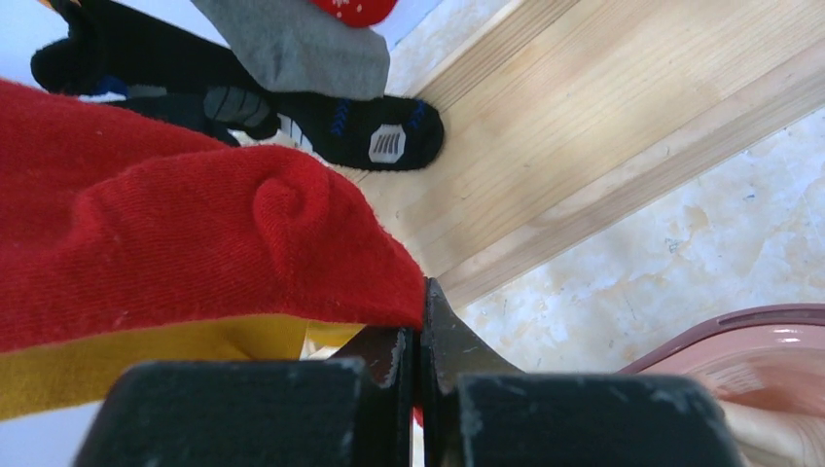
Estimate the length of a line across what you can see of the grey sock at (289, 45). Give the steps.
True size ~ 13.8 cm
Endpoints: (225, 39), (388, 56)
Size in pixels = sqrt((388 - 225)**2 + (56 - 39)**2) = 164 px
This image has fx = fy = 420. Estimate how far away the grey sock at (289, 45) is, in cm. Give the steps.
Depth = focal length * true size / size in pixels = 420 * 13.8 / 164 = 35.3 cm
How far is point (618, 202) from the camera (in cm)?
31.7
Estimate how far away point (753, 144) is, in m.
0.297
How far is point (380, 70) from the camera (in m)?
0.386
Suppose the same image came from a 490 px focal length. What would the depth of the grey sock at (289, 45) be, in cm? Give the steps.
Depth = focal length * true size / size in pixels = 490 * 13.8 / 164 = 41.2 cm
